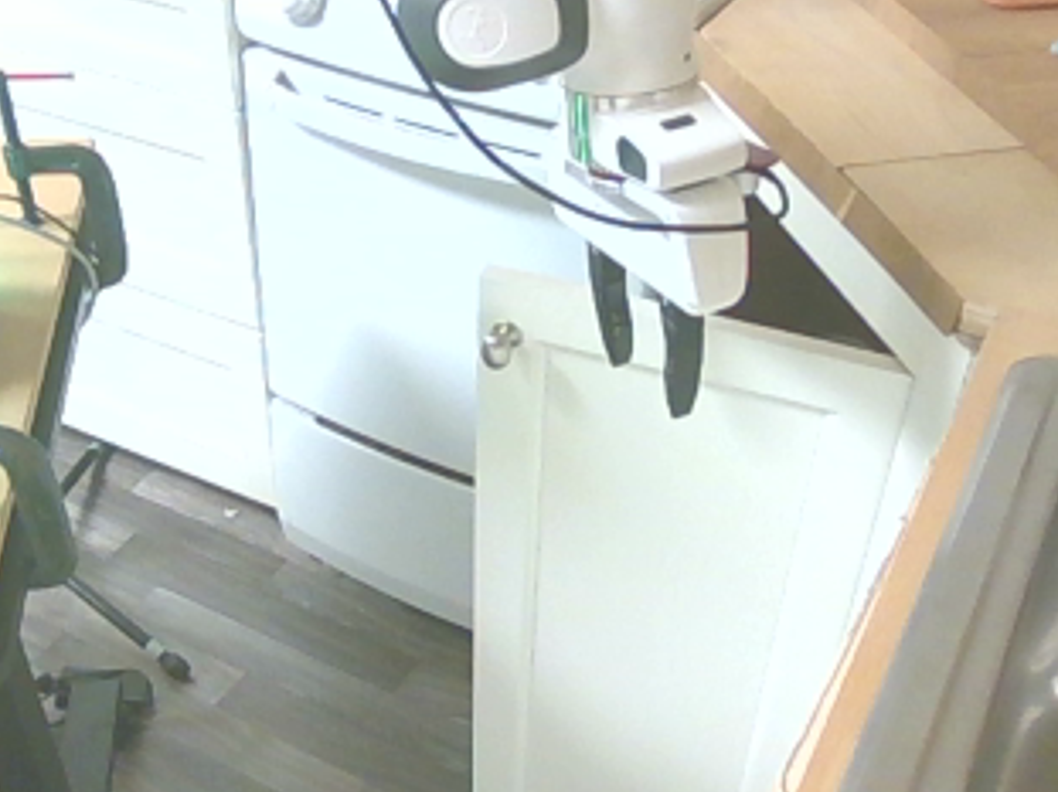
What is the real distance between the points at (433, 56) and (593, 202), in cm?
17.3
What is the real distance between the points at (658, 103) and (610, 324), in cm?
19.7
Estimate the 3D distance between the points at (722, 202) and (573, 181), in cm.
16.0
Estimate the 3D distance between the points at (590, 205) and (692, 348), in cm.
12.1
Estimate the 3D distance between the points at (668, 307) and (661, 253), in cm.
4.4
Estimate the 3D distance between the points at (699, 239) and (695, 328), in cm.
9.3
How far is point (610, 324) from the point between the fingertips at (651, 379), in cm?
4.9
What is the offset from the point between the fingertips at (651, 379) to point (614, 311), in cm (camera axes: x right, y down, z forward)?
-2.6, -4.8, 0.8
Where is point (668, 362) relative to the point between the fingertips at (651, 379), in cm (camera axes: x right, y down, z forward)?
0.6, -1.0, -6.0
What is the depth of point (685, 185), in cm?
77.4
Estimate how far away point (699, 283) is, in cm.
78.7
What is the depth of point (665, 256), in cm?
81.5
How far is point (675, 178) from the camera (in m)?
0.77
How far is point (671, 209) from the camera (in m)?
0.77
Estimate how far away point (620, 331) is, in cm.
94.9
